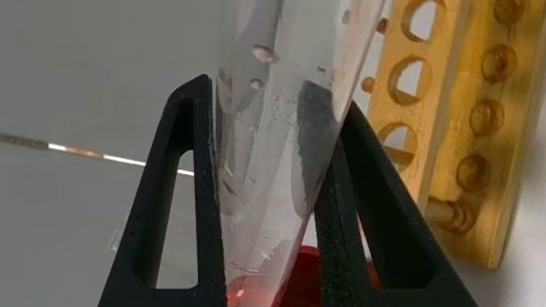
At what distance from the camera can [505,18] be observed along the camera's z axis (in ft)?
1.09

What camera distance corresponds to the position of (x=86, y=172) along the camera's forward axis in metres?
0.40

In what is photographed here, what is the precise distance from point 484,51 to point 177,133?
0.851ft

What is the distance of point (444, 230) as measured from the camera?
13.17 inches

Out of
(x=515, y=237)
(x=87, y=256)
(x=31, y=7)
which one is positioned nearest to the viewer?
(x=515, y=237)

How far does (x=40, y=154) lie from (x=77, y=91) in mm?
47

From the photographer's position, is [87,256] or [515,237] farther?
[87,256]

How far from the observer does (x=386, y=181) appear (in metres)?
0.10

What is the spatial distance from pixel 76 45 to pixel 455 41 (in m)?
0.23

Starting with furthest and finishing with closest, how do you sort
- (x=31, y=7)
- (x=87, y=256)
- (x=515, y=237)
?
(x=87, y=256) → (x=31, y=7) → (x=515, y=237)

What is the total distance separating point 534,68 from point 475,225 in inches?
3.26

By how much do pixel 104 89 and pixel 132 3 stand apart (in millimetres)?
61

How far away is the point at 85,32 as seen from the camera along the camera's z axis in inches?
15.11

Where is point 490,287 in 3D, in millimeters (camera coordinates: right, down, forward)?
(108, 67, 329)

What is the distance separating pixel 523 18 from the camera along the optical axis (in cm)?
32.5

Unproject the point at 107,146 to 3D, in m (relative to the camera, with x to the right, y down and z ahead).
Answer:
(-0.112, -0.005, 0.408)

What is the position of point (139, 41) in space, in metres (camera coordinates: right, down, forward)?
(-0.092, -0.076, 0.410)

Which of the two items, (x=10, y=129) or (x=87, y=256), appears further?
(x=87, y=256)

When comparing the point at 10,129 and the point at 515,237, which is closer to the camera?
the point at 515,237

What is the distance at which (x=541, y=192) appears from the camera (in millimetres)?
318

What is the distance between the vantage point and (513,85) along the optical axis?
0.32 m

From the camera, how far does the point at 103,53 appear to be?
0.39 meters

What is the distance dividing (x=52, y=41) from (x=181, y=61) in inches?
3.83
